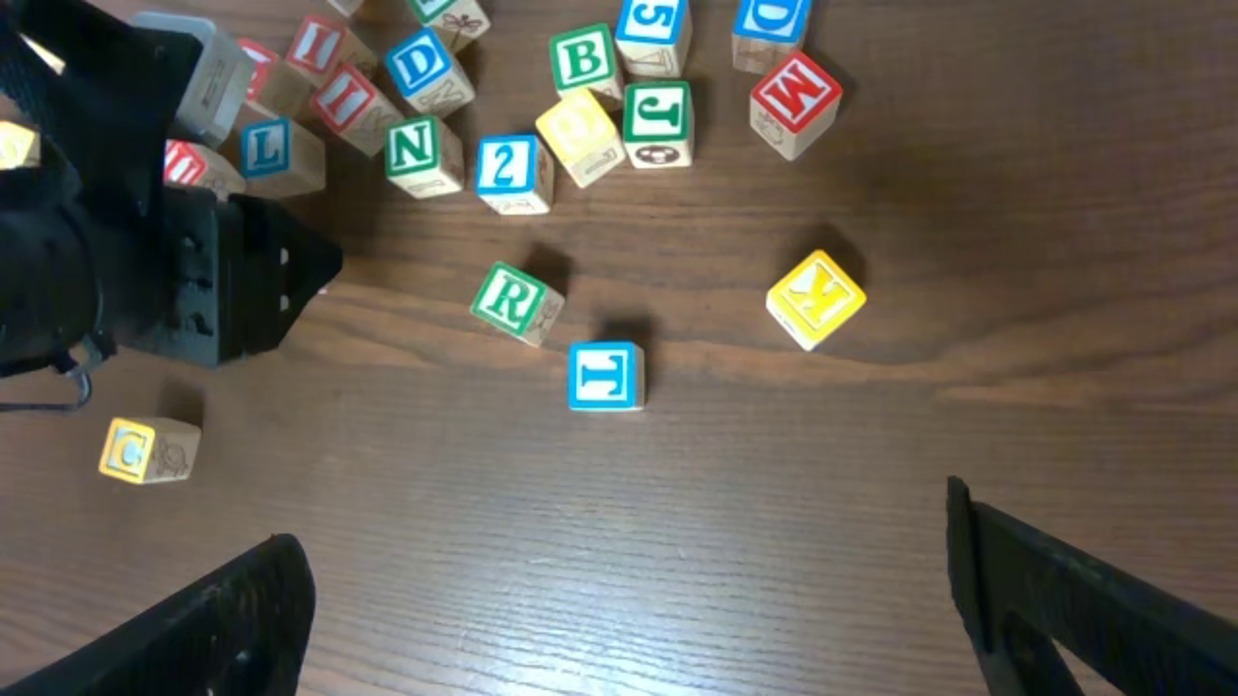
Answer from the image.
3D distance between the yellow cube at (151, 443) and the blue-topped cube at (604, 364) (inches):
10
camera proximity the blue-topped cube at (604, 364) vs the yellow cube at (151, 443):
blue-topped cube
